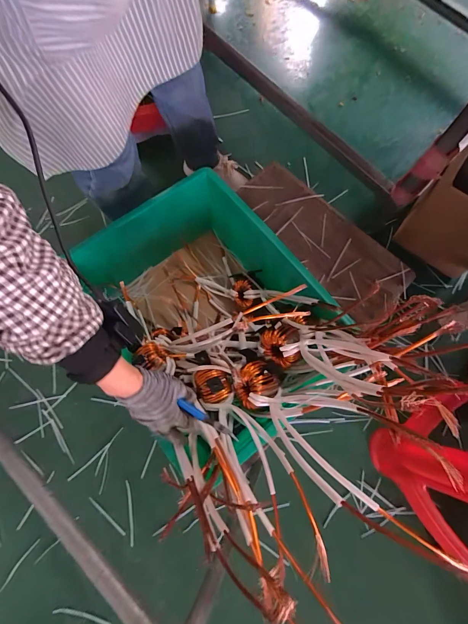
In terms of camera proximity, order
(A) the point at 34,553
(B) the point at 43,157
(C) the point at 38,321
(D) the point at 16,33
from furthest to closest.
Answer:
(A) the point at 34,553, (B) the point at 43,157, (D) the point at 16,33, (C) the point at 38,321

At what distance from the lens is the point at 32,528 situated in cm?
83.4

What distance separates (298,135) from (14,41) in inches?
39.73

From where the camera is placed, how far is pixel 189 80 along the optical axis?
63.1cm

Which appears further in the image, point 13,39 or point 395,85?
point 395,85

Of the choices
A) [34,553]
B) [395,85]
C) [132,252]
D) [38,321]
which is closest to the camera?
[38,321]

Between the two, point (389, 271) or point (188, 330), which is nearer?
point (188, 330)

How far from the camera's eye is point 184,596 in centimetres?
71.2

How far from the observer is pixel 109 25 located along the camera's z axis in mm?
352

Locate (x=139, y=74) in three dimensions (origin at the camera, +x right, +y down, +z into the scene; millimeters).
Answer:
(-165, -414, 522)

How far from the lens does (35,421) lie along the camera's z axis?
86.8cm

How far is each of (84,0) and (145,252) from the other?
1.480 feet

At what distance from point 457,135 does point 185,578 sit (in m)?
1.254

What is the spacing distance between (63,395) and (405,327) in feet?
2.944

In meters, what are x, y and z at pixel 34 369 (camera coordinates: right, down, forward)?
(-0.597, 0.172, 0.900)

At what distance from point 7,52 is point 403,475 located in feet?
3.610

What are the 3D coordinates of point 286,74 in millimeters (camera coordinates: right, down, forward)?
(232, -1043, 1317)

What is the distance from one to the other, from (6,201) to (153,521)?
0.898 meters

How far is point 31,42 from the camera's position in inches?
13.81

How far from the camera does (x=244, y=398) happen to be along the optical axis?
570 mm

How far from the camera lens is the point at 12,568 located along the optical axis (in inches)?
31.53

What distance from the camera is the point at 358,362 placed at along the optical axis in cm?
51.6

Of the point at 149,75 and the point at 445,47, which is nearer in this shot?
the point at 149,75
